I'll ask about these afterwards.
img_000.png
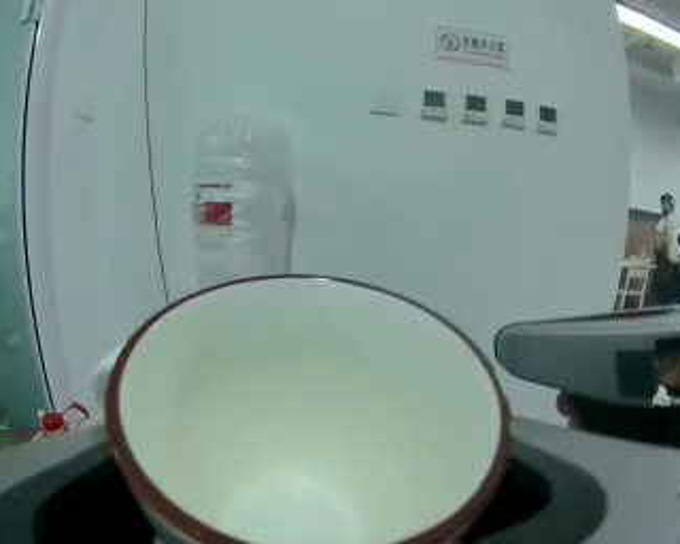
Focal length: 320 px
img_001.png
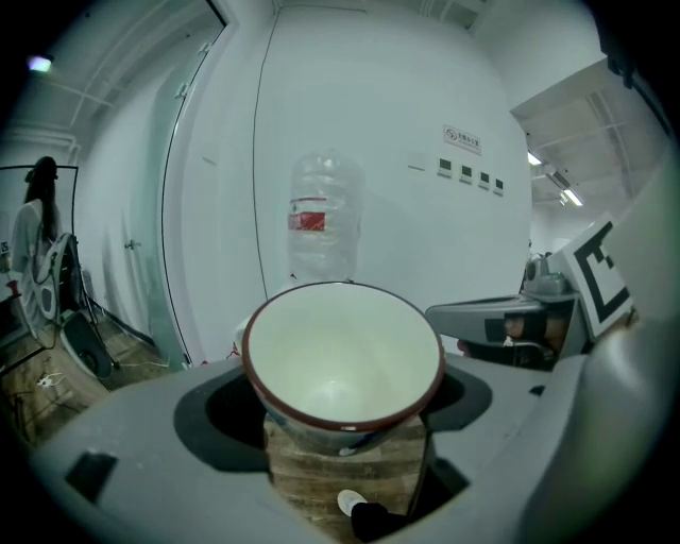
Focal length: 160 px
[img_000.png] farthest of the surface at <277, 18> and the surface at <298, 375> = The surface at <277, 18>
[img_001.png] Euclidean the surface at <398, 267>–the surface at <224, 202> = 908 mm
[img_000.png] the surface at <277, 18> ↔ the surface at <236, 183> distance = 623 mm
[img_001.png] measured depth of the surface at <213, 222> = 650 mm
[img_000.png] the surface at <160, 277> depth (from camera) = 971 mm
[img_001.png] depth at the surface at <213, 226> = 654 mm
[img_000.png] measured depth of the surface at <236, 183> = 714 mm
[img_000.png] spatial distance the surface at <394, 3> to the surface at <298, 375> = 1192 mm
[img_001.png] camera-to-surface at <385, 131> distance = 601 mm
